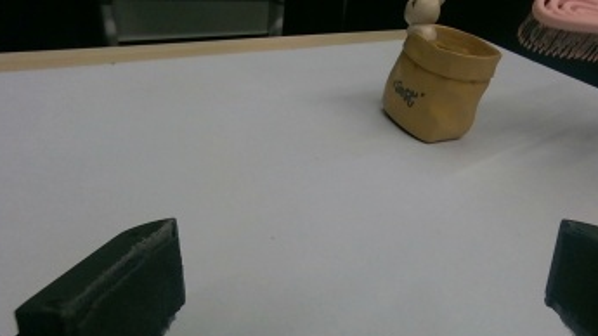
Not the length, the width: how wide is the small tan pouch-shaped cup? Tell me briefly.
0.073 metres or so.
please estimate depth for the small tan pouch-shaped cup
Answer in a sentence.
The depth is 0.283 metres.
